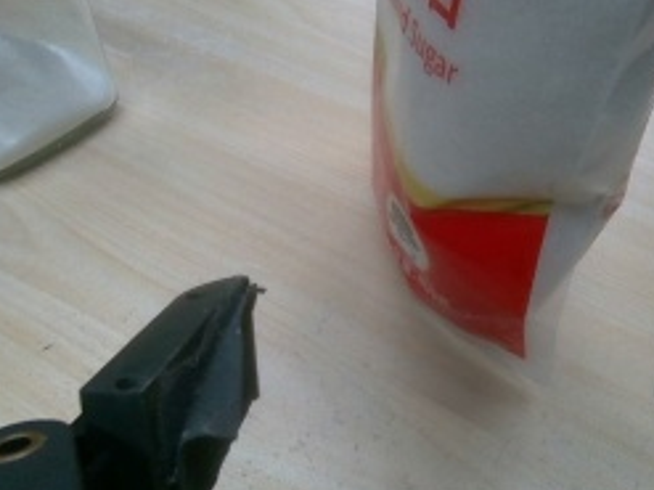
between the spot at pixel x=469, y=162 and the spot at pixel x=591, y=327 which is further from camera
The spot at pixel x=591, y=327.
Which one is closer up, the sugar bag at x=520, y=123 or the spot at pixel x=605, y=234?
The sugar bag at x=520, y=123.
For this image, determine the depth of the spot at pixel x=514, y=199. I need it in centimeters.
Around 11.9 centimetres.
